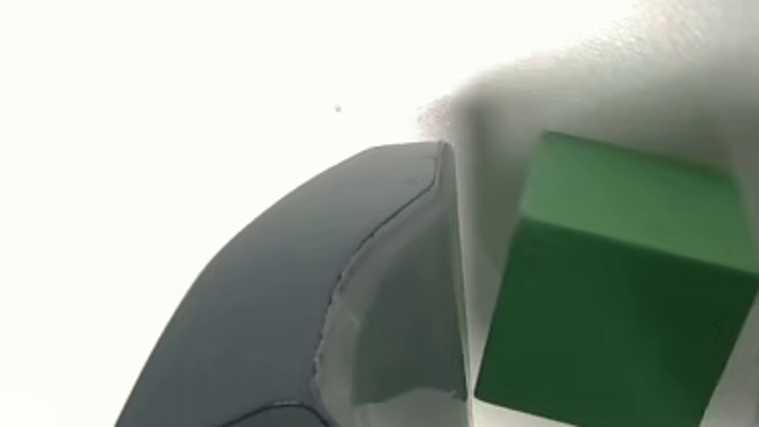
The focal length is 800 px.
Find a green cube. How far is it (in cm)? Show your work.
Position in the image: (633, 273)
Endpoints: (506, 263), (743, 322)
Size in the image = sqrt((743 - 506)^2 + (322 - 263)^2) = 244 px
Actual size ≈ 3.8 cm
Distance = focal length * actual size / size in the image = 800 * 3.8 / 244 = 12.5 cm
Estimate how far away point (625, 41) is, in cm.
14.9
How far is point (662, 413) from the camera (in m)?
0.129
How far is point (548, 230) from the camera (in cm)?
12.1
